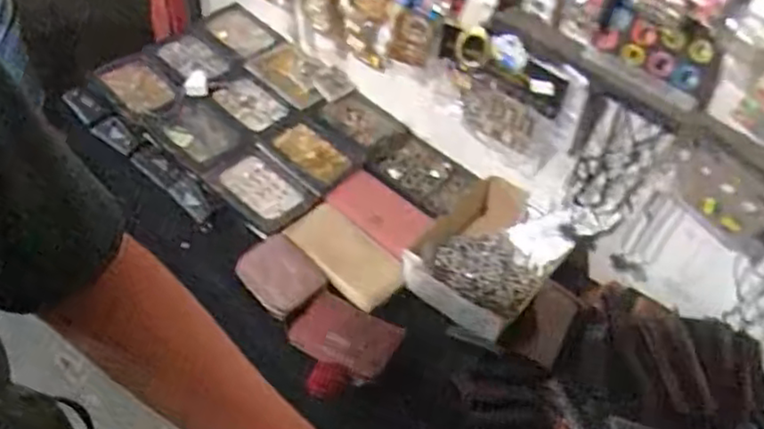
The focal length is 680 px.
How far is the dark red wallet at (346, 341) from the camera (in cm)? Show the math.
Opposite edges: (300, 314), (390, 359)
True size ≈ 14.4 cm
Size in the image = √((390 - 300)² + (359 - 314)²) = 101 px
Distance = focal length · true size / size in the image = 680 · 14.4 / 101 = 97.0 cm
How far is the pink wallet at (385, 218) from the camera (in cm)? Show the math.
Opposite edges: (340, 182), (416, 240)
True size ≈ 15.4 cm
Size in the image = √((416 - 340)² + (240 - 182)²) = 96 px
Distance = focal length · true size / size in the image = 680 · 15.4 / 96 = 109.1 cm
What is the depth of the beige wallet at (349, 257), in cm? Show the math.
Opposite edges: (306, 213), (389, 297)
True size ≈ 18.5 cm
Size in the image = √((389 - 306)² + (297 - 213)²) = 118 px
Distance = focal length · true size / size in the image = 680 · 18.5 / 118 = 106.6 cm
